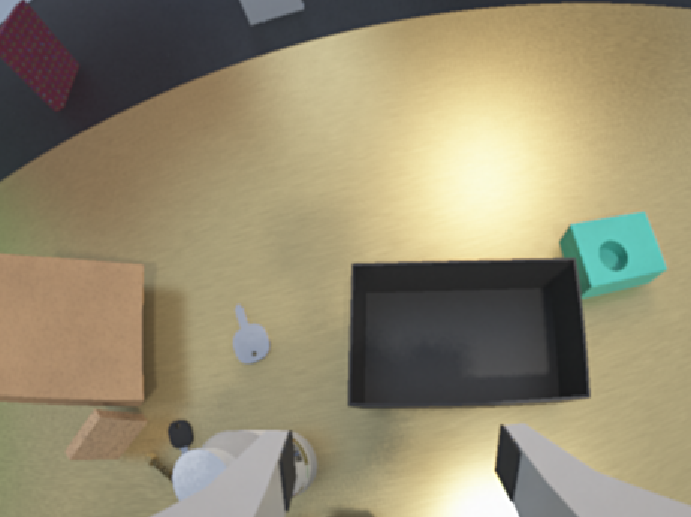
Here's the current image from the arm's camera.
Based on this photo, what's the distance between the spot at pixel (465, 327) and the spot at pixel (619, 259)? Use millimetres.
~120 mm
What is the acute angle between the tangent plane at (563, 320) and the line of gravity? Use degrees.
~0 degrees
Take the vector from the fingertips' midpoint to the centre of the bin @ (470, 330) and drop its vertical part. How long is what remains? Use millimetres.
~67 mm
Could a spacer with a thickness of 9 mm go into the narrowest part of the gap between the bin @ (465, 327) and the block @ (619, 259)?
yes
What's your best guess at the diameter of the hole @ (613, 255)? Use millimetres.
~23 mm
